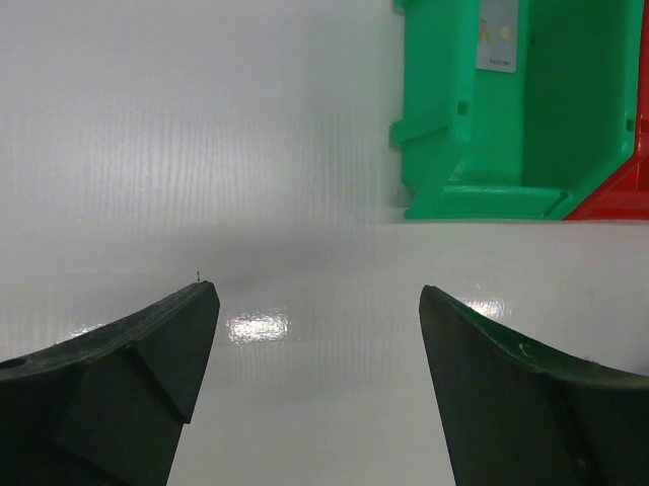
the spot at 407,350 camera range = 28.1 centimeters
the spot at 407,350 distance from the spot at 487,345 = 20.3 centimeters
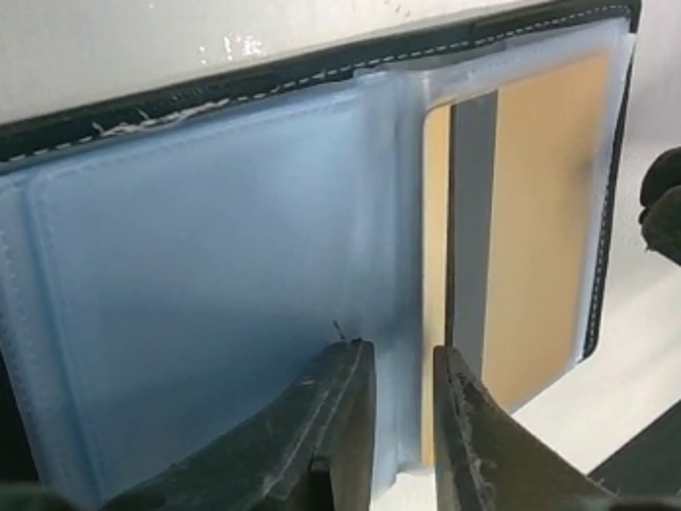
the spot at 278,162 camera range = 12.5 centimeters
the spot at 490,194 distance from the spot at 381,75 = 3.9 centimeters
